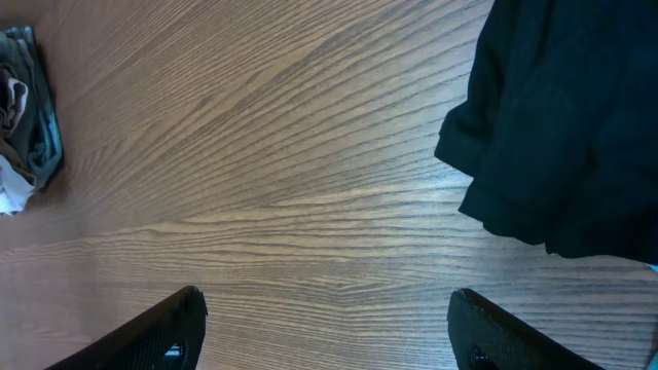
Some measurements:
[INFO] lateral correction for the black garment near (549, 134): Right
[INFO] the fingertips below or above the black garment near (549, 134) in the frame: Below
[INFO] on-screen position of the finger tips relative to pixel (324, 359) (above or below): Above
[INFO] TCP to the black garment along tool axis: 9 cm
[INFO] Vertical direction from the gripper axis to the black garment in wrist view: Up
